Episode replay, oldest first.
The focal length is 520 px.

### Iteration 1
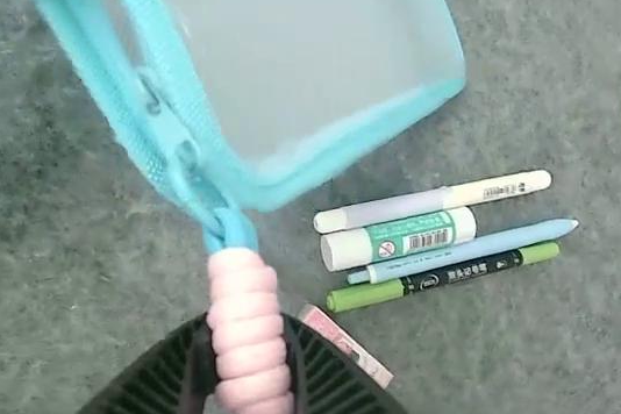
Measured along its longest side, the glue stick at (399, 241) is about 0.085 m.

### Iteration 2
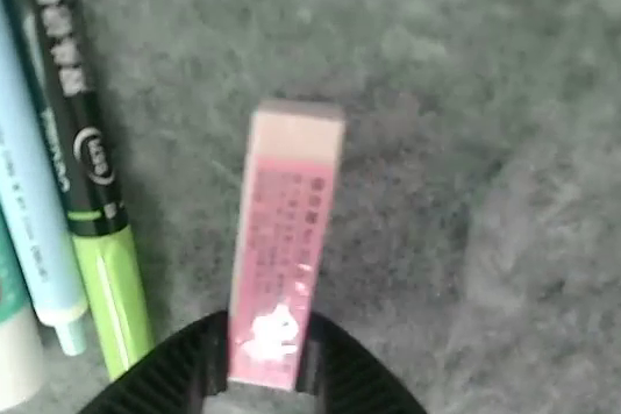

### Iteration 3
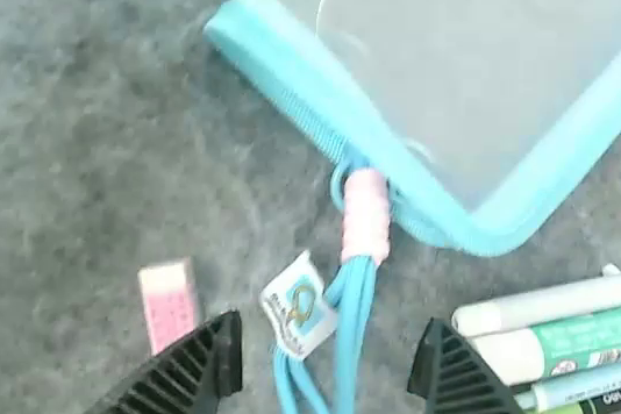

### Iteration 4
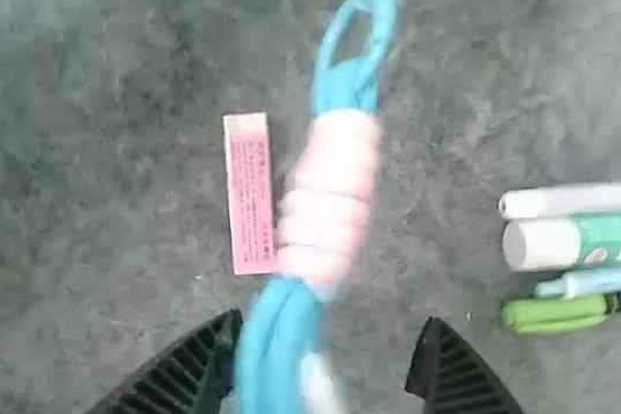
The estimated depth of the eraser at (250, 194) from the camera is 0.192 m.
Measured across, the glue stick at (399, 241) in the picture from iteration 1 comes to 0.019 m.
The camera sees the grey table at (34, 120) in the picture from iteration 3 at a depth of 0.181 m.
